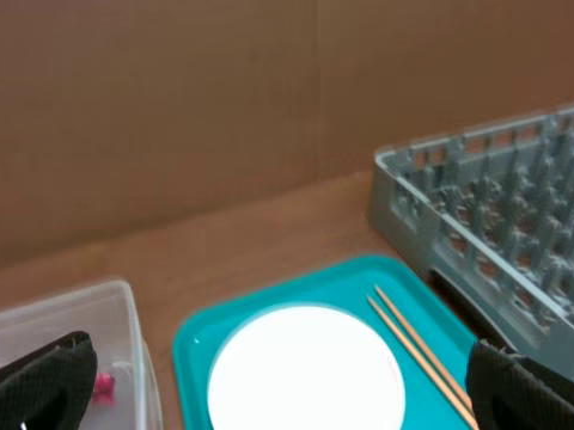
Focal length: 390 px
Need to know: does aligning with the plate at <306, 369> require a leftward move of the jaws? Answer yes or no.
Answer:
No.
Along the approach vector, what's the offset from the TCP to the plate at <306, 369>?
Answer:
0.221m from the fingertips.
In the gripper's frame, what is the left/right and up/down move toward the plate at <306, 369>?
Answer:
Go 0.025m to the right and 0.249m down.
